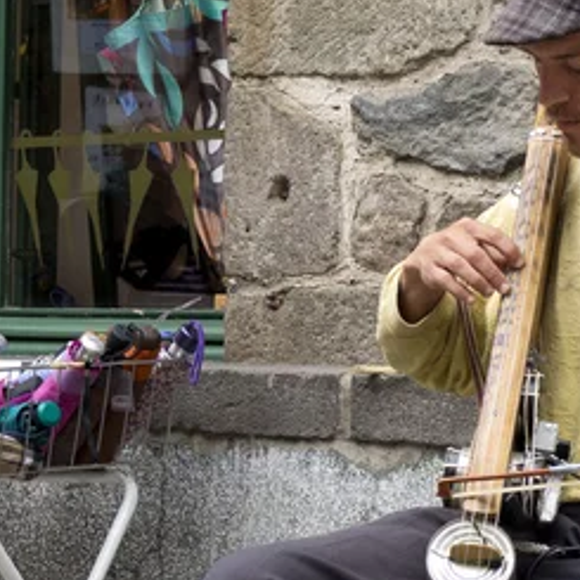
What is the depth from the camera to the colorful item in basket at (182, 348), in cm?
480.9
